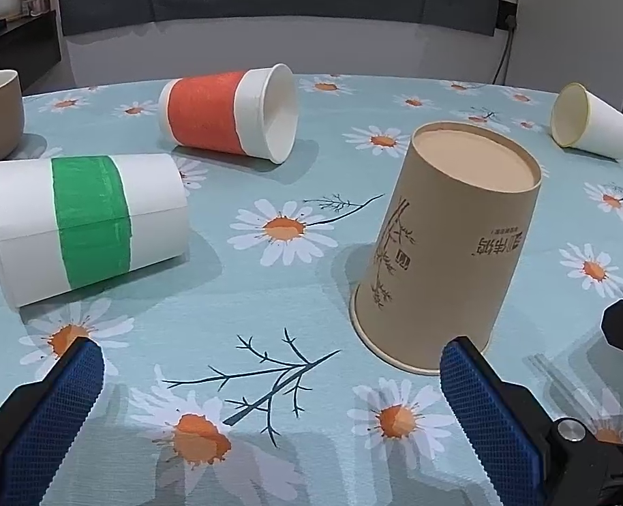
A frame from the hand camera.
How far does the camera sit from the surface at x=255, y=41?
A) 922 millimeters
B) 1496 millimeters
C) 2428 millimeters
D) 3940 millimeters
A
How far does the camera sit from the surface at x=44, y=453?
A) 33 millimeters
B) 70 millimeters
B
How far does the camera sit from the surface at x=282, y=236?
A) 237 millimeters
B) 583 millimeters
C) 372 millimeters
A
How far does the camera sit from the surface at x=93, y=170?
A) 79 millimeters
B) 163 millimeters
B
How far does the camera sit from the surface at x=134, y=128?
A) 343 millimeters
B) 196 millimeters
A
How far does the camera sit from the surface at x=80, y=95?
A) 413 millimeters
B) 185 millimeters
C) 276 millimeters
A
